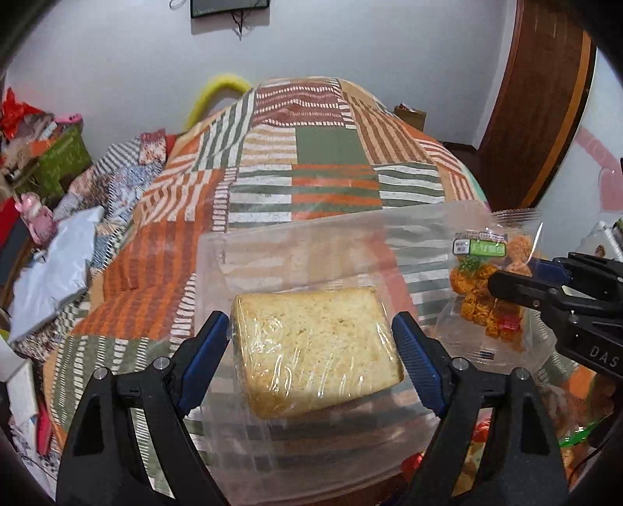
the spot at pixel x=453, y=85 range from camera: 50 inches
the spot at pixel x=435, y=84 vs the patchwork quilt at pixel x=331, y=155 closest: The patchwork quilt at pixel x=331, y=155
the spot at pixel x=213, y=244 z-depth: 6 inches
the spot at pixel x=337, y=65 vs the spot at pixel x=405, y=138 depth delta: 27 inches
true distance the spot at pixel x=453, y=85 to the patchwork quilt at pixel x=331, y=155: 71 inches
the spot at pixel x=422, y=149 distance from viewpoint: 15 inches
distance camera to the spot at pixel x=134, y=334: 6 inches
